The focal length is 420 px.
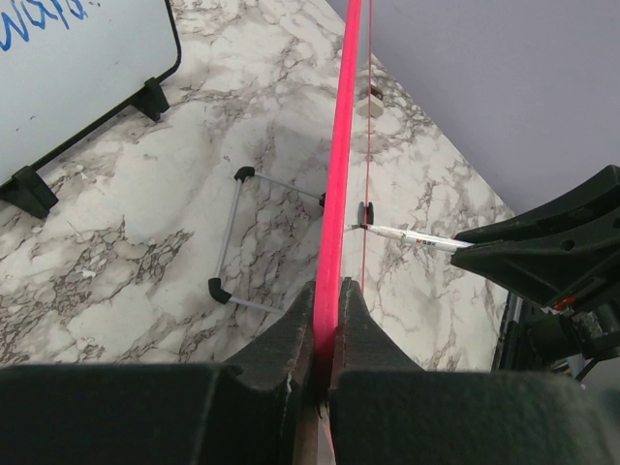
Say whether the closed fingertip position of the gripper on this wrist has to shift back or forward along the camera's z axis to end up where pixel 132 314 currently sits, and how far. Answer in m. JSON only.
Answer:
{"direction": "forward", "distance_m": 0.181}

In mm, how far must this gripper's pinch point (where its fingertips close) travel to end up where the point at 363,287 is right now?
328

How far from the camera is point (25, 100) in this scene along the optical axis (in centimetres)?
30.5

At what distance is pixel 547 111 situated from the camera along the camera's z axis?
0.703 m

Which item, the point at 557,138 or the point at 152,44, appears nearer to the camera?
the point at 152,44

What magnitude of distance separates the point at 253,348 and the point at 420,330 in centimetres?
43.9

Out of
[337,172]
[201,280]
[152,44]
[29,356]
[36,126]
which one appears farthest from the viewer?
[152,44]

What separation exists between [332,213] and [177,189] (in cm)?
31.9

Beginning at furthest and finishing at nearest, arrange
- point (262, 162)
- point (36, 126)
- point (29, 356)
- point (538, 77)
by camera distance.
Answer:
point (538, 77) → point (262, 162) → point (36, 126) → point (29, 356)

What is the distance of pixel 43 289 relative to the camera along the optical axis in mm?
306

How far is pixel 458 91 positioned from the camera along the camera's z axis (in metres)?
0.765

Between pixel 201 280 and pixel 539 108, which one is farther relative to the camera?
pixel 539 108

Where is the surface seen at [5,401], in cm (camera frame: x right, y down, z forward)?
(-2.3, 1.3, 3.4)

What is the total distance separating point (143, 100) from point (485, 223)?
56.2 centimetres

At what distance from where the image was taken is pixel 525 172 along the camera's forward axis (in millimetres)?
777

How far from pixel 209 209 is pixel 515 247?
274 mm

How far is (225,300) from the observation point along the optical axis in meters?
0.372

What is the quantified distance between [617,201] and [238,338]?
30.7cm

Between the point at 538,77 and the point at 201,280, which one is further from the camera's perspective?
the point at 538,77

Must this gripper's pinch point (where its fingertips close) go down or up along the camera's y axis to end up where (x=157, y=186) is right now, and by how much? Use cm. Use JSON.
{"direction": "up", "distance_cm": 6.2}

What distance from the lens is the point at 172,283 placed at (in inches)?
14.08

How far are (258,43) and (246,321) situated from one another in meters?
0.397

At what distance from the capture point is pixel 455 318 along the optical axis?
539 mm

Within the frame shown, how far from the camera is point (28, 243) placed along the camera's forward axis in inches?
12.43

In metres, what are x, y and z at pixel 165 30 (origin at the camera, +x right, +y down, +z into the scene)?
(-0.135, -0.190, 0.409)

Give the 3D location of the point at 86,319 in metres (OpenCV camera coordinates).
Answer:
(-0.157, 0.062, 0.311)

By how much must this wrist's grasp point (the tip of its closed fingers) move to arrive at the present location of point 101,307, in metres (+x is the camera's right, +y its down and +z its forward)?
(-0.159, 0.035, 0.171)
